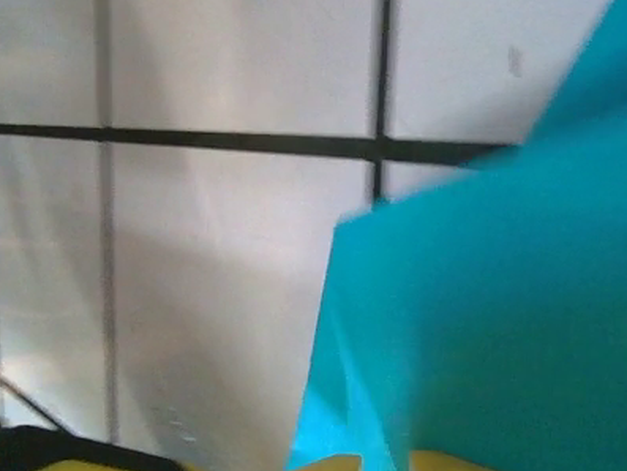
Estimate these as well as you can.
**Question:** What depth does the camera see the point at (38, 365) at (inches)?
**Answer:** About 9.1 in

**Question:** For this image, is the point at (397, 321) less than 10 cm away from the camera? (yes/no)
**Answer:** Yes

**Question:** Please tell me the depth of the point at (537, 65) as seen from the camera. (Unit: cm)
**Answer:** About 8.5 cm

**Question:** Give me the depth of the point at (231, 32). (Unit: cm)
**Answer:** About 13.4 cm

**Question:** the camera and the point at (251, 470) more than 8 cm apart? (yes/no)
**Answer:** Yes

